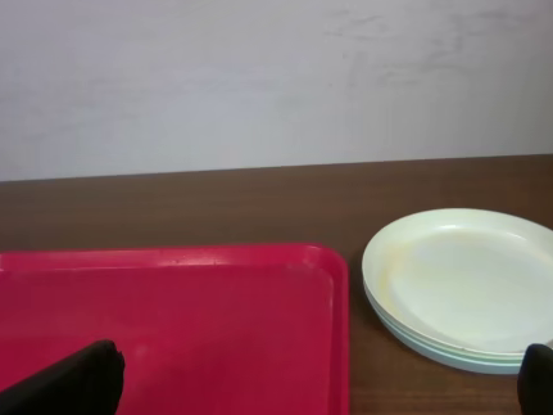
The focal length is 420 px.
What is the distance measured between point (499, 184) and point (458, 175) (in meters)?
0.055

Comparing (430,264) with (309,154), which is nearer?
(430,264)

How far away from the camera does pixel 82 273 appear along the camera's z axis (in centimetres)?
44.8

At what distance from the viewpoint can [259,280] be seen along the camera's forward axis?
39.7 cm

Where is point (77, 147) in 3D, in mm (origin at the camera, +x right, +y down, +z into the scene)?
(-305, -93, 676)

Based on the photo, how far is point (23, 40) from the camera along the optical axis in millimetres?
606

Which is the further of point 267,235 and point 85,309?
point 267,235

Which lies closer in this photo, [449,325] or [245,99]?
[449,325]

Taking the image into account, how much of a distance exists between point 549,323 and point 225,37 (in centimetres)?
49.7

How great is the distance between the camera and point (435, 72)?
54.6cm

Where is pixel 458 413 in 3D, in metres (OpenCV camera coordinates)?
(0.116, 0.131, 0.252)

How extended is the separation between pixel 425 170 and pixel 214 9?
1.162ft

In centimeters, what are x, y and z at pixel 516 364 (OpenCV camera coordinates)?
(15.9, 10.4, 25.9)

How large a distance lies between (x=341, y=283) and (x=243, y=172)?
0.318m

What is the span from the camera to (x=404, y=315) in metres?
0.319

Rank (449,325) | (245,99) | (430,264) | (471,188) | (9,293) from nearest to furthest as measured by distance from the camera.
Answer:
(449,325), (430,264), (9,293), (471,188), (245,99)

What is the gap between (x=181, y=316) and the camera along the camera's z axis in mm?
368

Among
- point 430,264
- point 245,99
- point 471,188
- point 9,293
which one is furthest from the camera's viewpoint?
point 245,99

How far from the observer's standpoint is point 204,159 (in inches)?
25.87

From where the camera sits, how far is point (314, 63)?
0.564 metres

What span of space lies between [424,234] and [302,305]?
0.142 m

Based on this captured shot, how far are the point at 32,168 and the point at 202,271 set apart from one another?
0.444 metres

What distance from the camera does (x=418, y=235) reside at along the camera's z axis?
15.71 inches
